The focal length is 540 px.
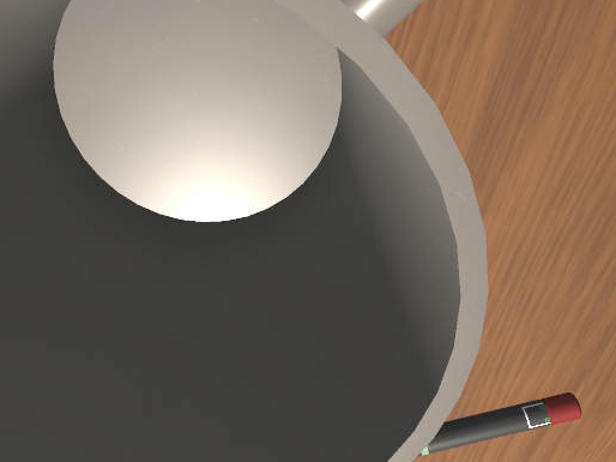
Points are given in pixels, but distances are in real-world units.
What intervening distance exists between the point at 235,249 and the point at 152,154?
0.038m

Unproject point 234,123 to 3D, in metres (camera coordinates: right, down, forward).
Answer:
(-0.022, -0.032, 0.159)

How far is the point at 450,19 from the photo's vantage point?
0.153m

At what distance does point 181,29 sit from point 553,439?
0.221 m

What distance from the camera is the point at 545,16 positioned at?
0.508ft

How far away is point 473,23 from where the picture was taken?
154 millimetres

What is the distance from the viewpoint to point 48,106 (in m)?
0.145

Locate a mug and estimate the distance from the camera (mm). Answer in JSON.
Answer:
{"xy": [175, 234], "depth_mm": 163}

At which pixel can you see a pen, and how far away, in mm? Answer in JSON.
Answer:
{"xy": [505, 421], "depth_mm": 219}

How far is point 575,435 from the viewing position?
0.780ft

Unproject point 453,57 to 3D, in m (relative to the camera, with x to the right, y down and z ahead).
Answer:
(0.042, -0.050, 0.158)

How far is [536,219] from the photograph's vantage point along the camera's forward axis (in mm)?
186

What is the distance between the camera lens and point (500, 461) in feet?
0.798

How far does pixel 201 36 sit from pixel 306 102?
0.111 ft

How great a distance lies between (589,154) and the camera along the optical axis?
0.176 meters

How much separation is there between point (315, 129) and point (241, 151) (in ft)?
0.076
